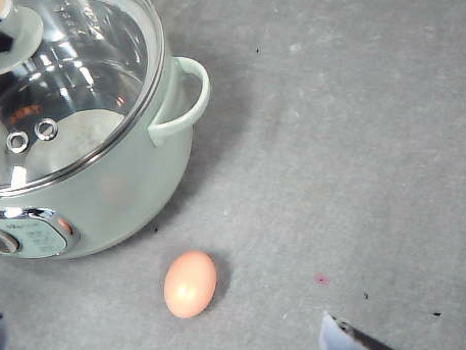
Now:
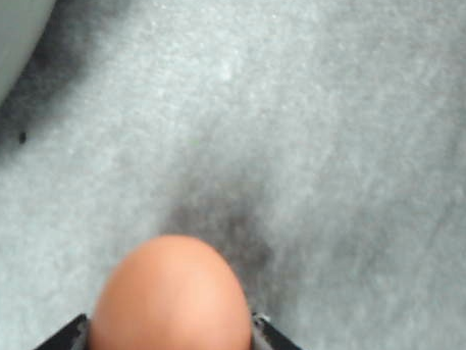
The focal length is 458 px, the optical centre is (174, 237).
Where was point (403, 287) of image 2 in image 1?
[280, 279]
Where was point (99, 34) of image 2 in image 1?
[185, 200]
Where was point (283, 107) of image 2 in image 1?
[243, 224]
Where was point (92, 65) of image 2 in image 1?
[181, 209]
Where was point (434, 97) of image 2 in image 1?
[289, 223]
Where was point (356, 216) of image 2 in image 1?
[265, 257]
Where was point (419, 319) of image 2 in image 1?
[285, 290]
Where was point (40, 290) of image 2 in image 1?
[155, 279]
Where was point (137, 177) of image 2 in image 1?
[193, 243]
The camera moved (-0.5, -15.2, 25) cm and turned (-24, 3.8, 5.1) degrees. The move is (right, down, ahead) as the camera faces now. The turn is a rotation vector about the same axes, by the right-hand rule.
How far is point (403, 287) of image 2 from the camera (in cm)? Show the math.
In image 1: (280, 279)
Lens distortion: small
Corrected for the turn = (280, 279) rotated by (24, -3.8, -5.1) degrees = (248, 73)
Shift in y = 73 - 287 = -214 px
Pixels from centre = 73 - 237 = -164 px
Depth = (focal length × move down - pixels from centre × move ahead) / shift = (458 × (-15.2) - (-164) × 25) / (-214) = (-6961.6 - (-4100)) / (-214) = -2861.6 / (-214) = 13.4 cm
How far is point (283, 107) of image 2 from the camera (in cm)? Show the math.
In image 1: (243, 224)
Lens distortion: small
Corrected for the turn = (243, 224) rotated by (24, -3.8, -5.1) degrees = (207, 13)
Shift in y = 13 - 107 = -94 px
Pixels from centre = 13 - 237 = -224 px
Depth = (focal length × move down - pixels from centre × move ahead) / shift = (458 × (-15.2) - (-224) × 25) / (-94) = (-6961.6 - (-5600)) / (-94) = -1361.6 / (-94) = 14.5 cm
